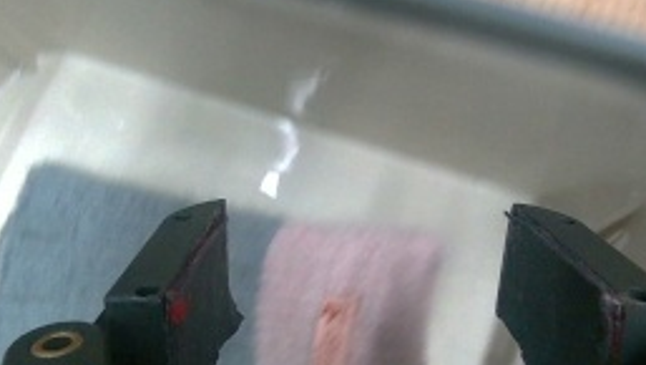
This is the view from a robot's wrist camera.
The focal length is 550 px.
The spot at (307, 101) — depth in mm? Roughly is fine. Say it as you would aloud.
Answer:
one hundred ninety-one millimetres
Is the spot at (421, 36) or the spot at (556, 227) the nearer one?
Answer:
the spot at (556, 227)
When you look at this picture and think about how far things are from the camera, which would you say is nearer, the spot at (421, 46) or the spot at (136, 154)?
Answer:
the spot at (421, 46)
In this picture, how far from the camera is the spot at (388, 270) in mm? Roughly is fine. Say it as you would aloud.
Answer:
one hundred eighty-seven millimetres
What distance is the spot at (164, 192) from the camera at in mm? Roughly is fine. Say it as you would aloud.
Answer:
two hundred six millimetres
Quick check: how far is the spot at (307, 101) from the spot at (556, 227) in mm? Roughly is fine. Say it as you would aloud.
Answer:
one hundred fourteen millimetres
